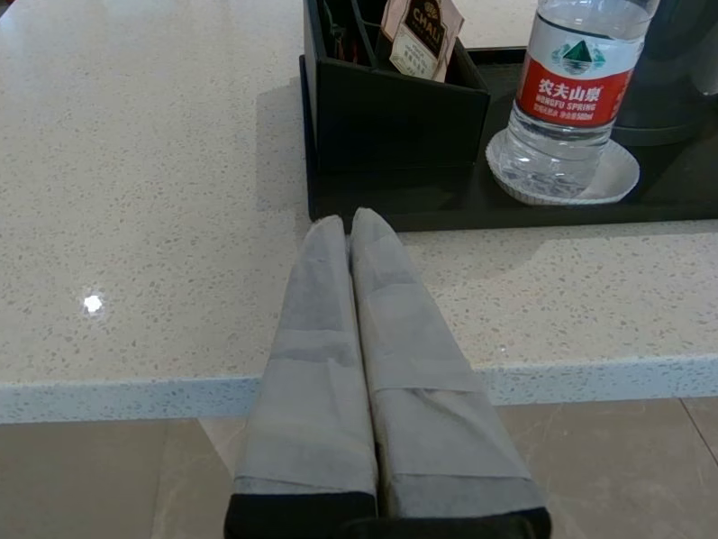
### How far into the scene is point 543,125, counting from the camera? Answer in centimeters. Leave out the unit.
37.8

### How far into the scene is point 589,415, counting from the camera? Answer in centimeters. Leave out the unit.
127.6

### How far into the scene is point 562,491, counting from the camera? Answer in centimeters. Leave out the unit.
115.9

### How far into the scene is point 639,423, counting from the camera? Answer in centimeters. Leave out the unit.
126.8

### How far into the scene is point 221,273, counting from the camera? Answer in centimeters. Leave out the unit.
35.7

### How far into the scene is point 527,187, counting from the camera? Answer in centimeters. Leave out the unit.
40.1

